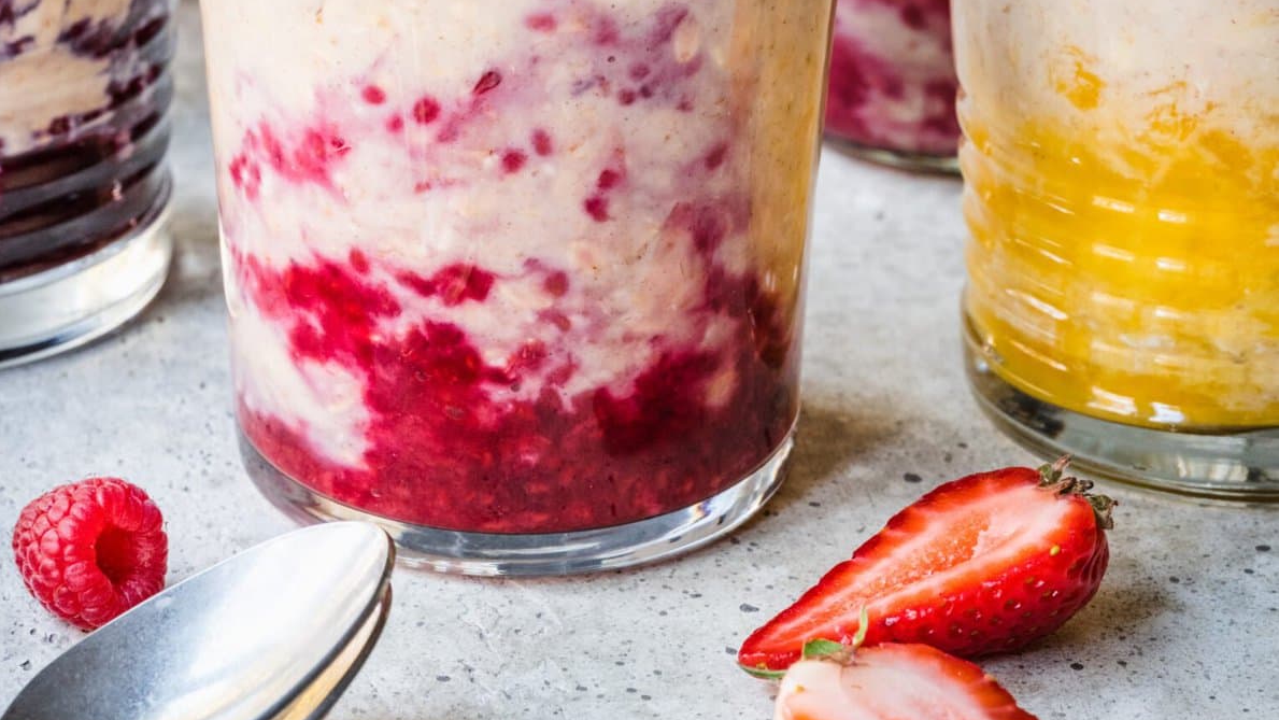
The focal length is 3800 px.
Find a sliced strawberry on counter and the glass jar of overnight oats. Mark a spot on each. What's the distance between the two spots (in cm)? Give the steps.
Sliced strawberry on counter: at (958, 573), depth ~ 44.5 cm
Glass jar of overnight oats: at (515, 217), depth ~ 44.8 cm
Offset in the image plane ~ 6.6 cm
Depth offset = 44.8 - 44.5 = 0.3 cm
Distance = sqrt(offset in the image plane**2 + depth offset**2) = sqrt(6.6**2 + 0.3**2) = 6.6 cm
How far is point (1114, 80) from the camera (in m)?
0.473
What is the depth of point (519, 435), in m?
0.459
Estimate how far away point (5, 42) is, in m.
0.505
